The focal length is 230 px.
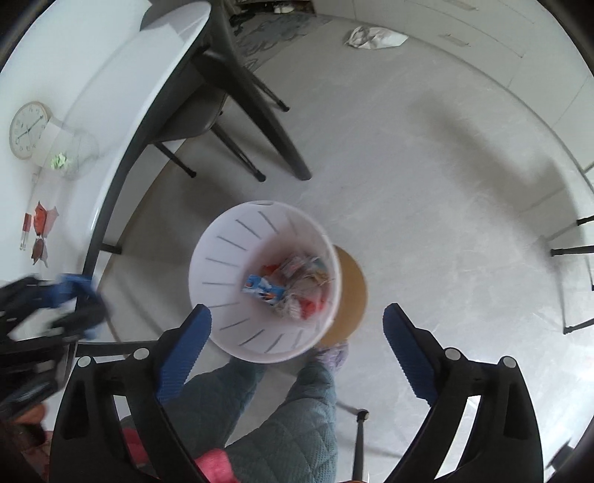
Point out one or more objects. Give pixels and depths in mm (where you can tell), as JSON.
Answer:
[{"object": "red wrapper", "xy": [43, 219]}, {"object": "brown wrapper", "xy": [39, 251]}, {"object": "round wooden disc", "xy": [351, 290], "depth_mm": 556}, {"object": "blue bird-print carton", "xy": [264, 291], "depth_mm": 491}, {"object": "green paper ball", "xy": [59, 161]}]

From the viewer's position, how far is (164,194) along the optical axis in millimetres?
1133

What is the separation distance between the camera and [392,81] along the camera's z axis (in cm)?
91.1

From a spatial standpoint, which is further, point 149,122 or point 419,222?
point 419,222

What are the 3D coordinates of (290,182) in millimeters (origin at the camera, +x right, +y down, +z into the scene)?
(-26, -262, 934)

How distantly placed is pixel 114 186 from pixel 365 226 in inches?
31.00

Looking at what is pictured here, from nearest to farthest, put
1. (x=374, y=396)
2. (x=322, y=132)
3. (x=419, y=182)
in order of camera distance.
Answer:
(x=374, y=396)
(x=419, y=182)
(x=322, y=132)

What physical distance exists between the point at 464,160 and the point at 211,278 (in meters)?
1.057

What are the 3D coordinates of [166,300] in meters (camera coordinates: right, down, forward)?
(-0.668, 0.281, 1.013)

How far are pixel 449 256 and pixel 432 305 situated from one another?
19.6cm

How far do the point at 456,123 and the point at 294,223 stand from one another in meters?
1.031

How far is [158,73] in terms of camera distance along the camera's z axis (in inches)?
6.99

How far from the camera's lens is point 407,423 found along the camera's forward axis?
627mm

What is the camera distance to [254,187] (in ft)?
3.201

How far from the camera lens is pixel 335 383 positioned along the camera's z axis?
743 millimetres

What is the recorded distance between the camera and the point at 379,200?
2.719 ft

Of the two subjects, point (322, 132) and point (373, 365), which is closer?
point (373, 365)

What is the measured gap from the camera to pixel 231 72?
1.209 feet
